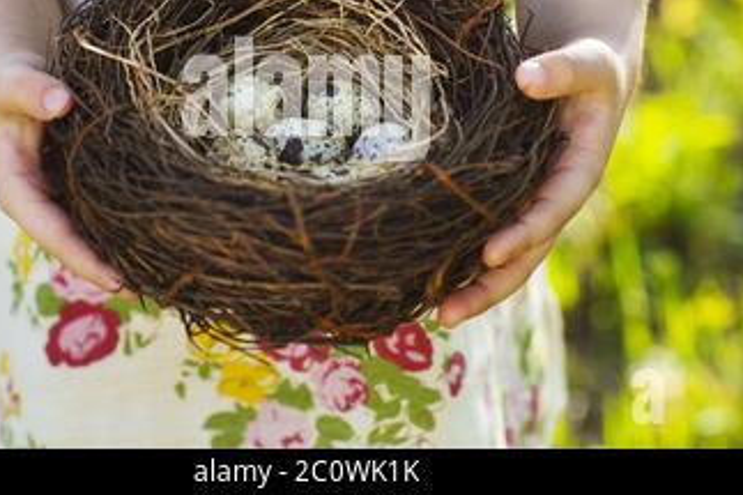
Query: Along the viewing direction, how far away is the bird nest at [293, 176]? Reply in plain English.
Result: Roughly 85.3 centimeters from the viewpoint.
